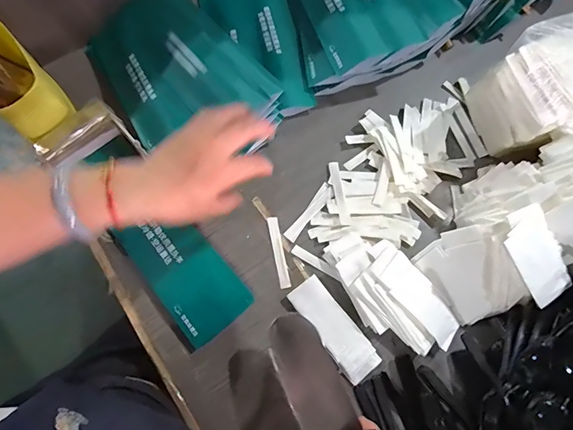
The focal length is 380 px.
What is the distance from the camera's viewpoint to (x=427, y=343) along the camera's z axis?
43.8cm

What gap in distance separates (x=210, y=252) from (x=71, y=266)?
0.69m

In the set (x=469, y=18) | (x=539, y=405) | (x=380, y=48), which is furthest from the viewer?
(x=469, y=18)

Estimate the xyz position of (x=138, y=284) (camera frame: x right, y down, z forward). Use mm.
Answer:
(-183, 86, 464)

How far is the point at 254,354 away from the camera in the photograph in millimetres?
446

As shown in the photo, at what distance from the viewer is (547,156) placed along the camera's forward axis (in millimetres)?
455

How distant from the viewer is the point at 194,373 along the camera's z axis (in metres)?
0.43

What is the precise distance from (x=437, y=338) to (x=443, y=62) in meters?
0.40

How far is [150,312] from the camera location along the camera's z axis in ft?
1.48

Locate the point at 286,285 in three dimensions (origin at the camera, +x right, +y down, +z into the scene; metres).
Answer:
(0.000, 0.088, 0.468)

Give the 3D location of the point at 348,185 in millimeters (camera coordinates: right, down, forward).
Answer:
(82, -40, 500)

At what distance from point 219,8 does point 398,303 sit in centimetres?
50.6

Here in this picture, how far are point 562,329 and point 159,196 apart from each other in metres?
0.42

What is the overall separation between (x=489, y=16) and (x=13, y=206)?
2.142ft

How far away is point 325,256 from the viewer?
47.6 centimetres

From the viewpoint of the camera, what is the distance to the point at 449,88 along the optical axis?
556 millimetres

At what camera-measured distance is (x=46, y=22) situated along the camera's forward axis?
0.52 m

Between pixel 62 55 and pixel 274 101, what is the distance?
0.36 meters

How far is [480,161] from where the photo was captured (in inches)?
20.69

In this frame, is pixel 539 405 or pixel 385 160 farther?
pixel 385 160

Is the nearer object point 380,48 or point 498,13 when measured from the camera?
point 380,48

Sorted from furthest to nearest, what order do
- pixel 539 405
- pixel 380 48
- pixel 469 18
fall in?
1. pixel 469 18
2. pixel 380 48
3. pixel 539 405

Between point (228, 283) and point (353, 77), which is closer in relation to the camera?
point (228, 283)
